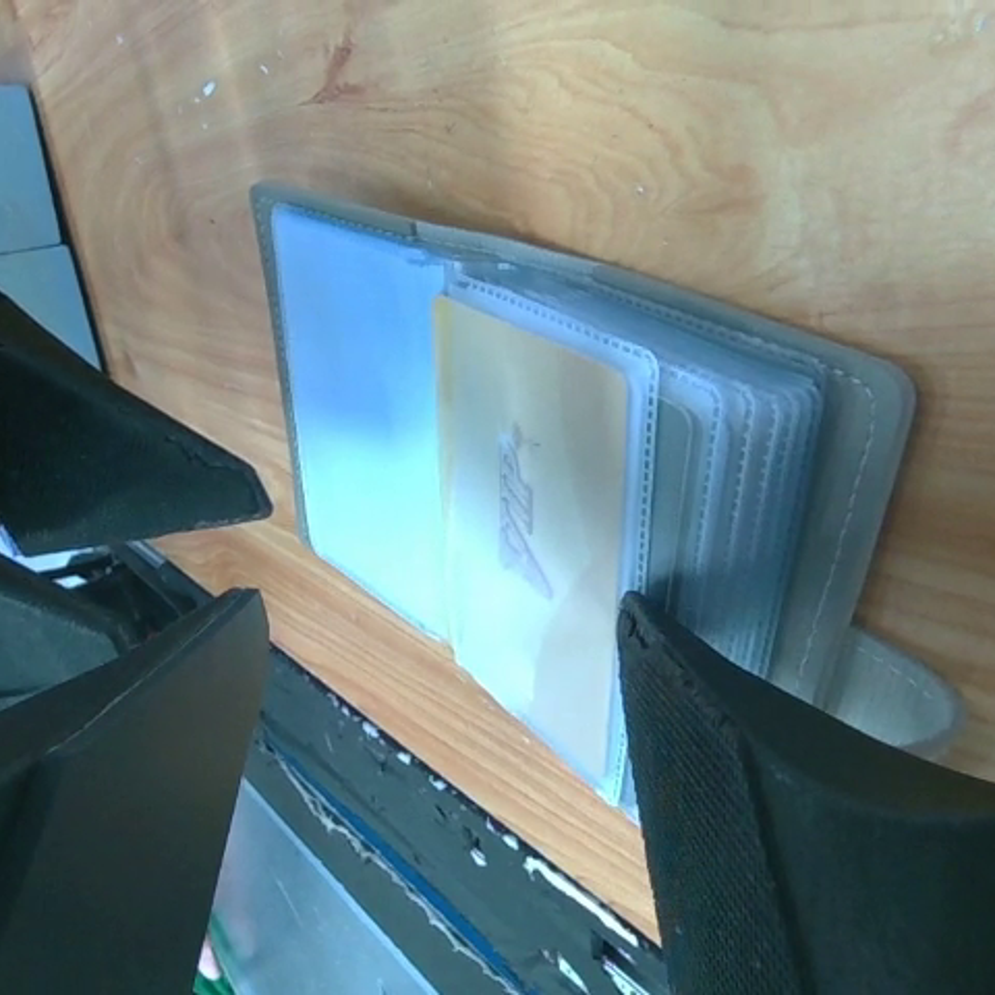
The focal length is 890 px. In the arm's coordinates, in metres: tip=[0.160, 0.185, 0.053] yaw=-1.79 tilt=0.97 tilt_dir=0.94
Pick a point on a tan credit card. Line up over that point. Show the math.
Tan credit card: pixel (533, 403)
Spot straight below the gripper: (548, 558)
Gap right in the picture ≈ -0.005 m
Gap up in the picture ≈ 0.029 m
Picture right, in the arm's axes = (cos(yaw), sin(yaw)) = (cos(-1.79), sin(-1.79)) = (-0.217, -0.976)
Picture up, in the arm's axes = (-sin(yaw), cos(yaw)) = (0.976, -0.217)
Move = gap right * picture right + gap up * picture up = -0.005 * (-0.217, -0.976) + 0.029 * (0.976, -0.217) = (0.029, -0.001) m
Target = tip + move = (0.160, 0.185) + (0.029, -0.001) = (0.189, 0.184) m
Length of the move = sqrt(0.029^2 + (-0.001)^2) = 0.029 m
Lined up before the move (within 0.02 m)? 0.029 >= 0.02, so no
